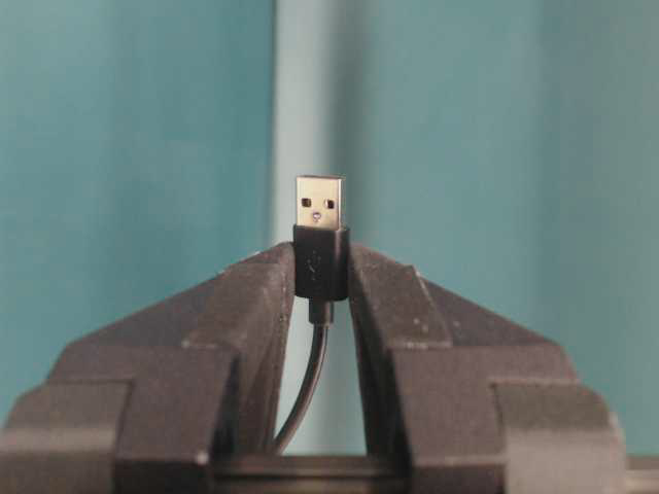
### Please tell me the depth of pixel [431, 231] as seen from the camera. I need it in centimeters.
Approximately 48.1 centimeters

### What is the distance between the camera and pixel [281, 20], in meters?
Approximately 0.527 meters

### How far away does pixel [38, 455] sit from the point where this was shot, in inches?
Approximately 2.6 inches

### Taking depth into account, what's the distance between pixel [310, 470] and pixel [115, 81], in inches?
Approximately 14.8 inches

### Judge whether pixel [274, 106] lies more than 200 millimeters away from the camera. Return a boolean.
True

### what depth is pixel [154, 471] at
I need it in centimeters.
Approximately 6.5 centimeters

